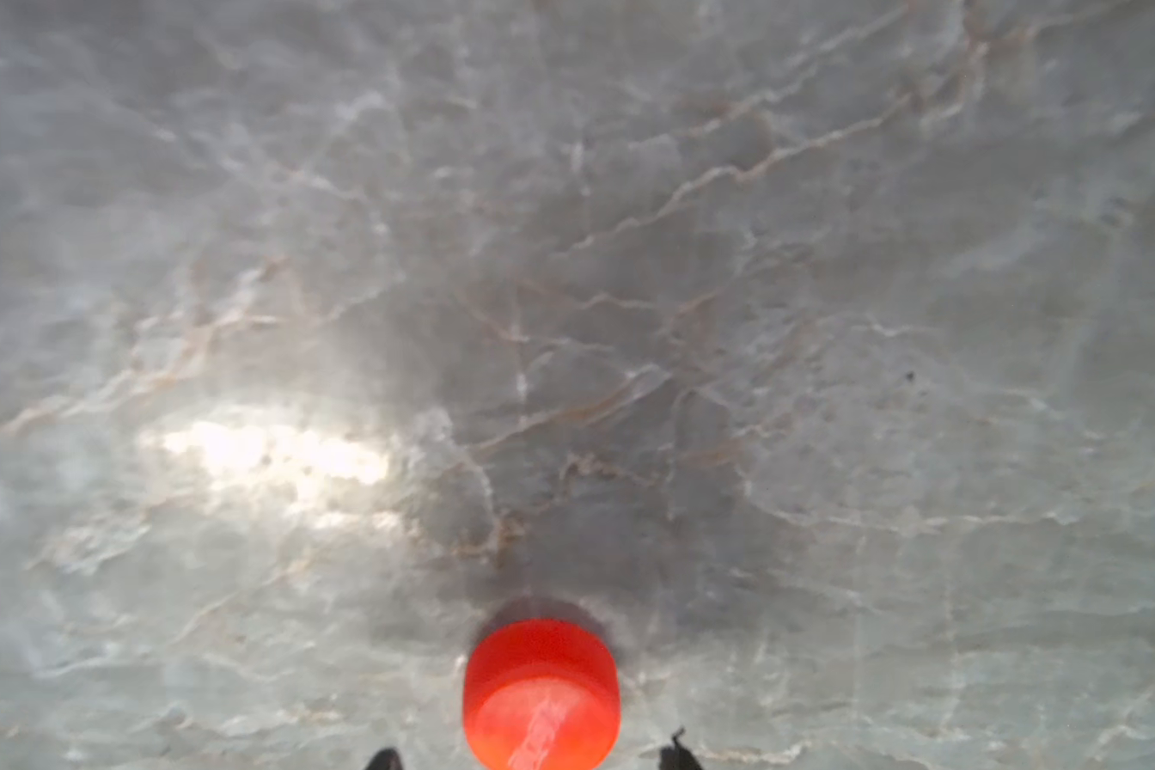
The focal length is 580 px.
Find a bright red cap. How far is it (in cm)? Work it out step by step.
Location: (540, 702)
Edge pixels: (462, 702), (620, 702)
Size in pixels = 620 - 462 = 158 px
Real size: about 2.8 cm
Distance from the camera = focal length * real size / size in pixels = 580 * 2.8 / 158 = 10.3 cm
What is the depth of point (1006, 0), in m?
0.070
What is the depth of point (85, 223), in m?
0.079
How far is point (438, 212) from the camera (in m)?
0.079
